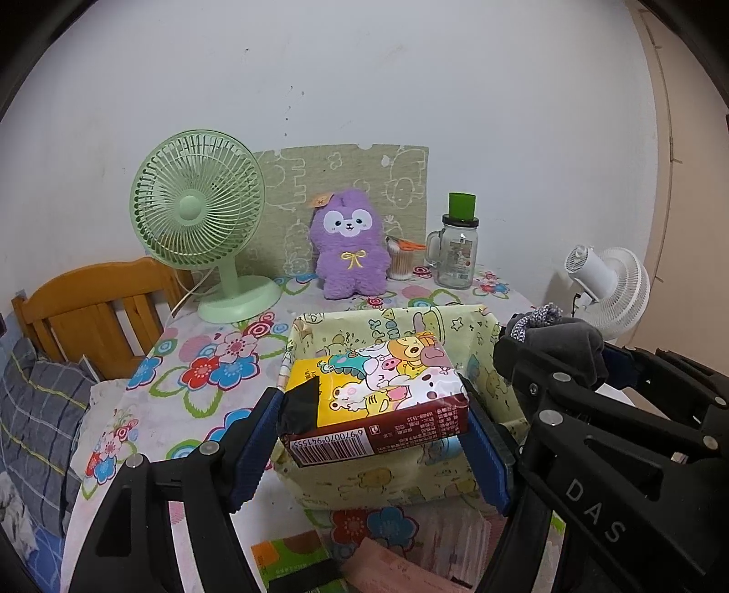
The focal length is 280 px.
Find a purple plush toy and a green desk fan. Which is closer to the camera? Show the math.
Purple plush toy: at (345, 231), depth ≈ 48.9 cm
Green desk fan: at (196, 205), depth ≈ 30.2 cm
Comparison: 30.2 < 48.9
Closer to the camera: green desk fan
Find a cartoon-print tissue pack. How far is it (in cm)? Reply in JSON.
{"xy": [396, 394], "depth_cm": 9.9}
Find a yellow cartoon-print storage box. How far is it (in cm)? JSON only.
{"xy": [433, 470], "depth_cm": 15.5}
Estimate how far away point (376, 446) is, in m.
0.096
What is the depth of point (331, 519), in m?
0.183
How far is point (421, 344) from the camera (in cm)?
12.0
